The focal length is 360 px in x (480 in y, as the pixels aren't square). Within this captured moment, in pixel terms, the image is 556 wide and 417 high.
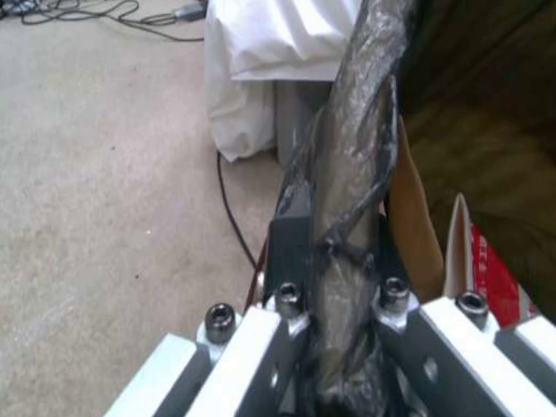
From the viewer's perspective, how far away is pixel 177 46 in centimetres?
119.2

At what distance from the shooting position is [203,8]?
4.496ft

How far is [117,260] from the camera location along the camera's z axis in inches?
23.90

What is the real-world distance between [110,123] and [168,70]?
259 millimetres

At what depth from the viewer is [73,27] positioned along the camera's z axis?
1298 millimetres

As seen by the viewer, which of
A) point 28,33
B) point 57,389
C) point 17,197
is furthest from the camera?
point 28,33

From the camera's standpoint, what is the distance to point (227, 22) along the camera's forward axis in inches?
21.48

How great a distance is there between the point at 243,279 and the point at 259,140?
0.249 metres

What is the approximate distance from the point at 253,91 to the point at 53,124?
55.1 cm

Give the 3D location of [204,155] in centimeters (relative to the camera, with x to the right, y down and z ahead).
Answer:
(-16.2, -8.9, 79.9)

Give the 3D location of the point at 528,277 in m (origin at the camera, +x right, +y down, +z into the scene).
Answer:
(0.181, 0.038, 0.251)

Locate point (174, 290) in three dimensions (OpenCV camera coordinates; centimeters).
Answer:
(-16.1, 9.6, 56.8)

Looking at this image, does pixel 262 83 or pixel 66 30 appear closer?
pixel 262 83

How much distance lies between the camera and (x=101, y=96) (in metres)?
0.974

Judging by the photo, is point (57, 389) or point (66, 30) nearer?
point (57, 389)

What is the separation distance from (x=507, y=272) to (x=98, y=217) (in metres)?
0.653

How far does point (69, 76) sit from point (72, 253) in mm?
604

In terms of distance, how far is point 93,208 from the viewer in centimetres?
68.9

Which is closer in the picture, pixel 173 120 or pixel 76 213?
pixel 76 213

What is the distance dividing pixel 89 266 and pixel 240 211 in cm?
26.3

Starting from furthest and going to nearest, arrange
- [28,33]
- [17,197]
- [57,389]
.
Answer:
[28,33] > [17,197] > [57,389]

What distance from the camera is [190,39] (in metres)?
1.230

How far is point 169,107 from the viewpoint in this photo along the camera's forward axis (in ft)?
3.071
